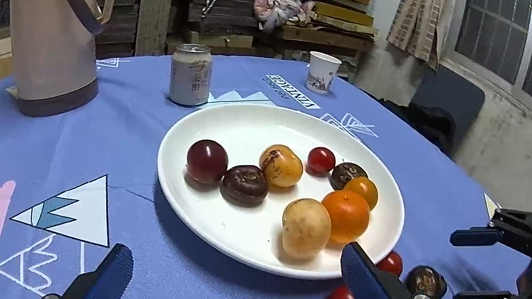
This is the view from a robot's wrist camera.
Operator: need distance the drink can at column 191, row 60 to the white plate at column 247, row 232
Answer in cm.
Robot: around 26.7 centimetres
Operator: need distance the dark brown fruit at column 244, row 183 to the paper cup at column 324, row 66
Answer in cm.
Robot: around 41.4 centimetres
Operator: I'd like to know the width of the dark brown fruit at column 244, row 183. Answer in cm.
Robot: around 4.1 centimetres
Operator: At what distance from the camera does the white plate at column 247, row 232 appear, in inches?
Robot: around 8.5 inches
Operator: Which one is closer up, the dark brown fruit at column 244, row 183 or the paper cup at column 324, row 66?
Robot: the dark brown fruit
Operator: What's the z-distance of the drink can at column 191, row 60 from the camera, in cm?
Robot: around 36.2 centimetres
